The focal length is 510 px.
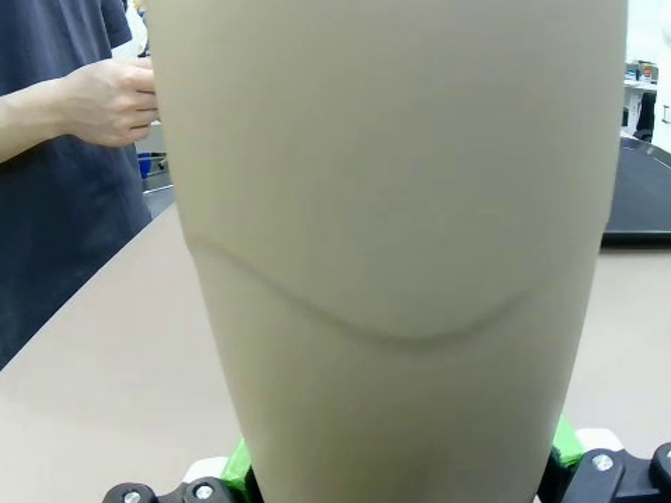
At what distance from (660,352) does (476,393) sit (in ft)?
0.706

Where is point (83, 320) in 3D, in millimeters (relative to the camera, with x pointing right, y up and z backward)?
(-154, -42, -282)

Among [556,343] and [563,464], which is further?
[563,464]

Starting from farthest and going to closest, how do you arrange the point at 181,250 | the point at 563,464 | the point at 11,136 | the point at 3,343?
the point at 3,343 → the point at 11,136 → the point at 181,250 → the point at 563,464

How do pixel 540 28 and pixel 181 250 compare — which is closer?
pixel 540 28

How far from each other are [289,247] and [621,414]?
19.5 cm

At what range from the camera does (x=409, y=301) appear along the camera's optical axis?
61mm

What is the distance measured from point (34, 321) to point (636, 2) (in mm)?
2565

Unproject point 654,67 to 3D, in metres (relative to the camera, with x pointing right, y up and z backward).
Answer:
(1.526, 0.888, -1.994)

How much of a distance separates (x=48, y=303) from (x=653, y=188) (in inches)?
25.98

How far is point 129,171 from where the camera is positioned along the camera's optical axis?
612mm

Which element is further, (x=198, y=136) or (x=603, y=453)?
(x=603, y=453)

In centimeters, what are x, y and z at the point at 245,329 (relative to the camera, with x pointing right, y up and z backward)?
(-1.3, -1.1, -7.2)

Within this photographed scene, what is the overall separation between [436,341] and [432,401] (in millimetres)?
11

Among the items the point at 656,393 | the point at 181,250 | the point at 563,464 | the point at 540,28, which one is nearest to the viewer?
the point at 540,28

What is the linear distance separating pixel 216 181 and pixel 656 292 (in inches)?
12.06

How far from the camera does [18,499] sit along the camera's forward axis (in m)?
0.159

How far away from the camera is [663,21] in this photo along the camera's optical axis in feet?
2.345

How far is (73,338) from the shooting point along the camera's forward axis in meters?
0.265

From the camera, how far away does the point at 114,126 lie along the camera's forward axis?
1.440ft

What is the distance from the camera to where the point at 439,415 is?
70 mm

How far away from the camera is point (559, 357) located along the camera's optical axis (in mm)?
74

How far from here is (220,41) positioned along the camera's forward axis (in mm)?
53
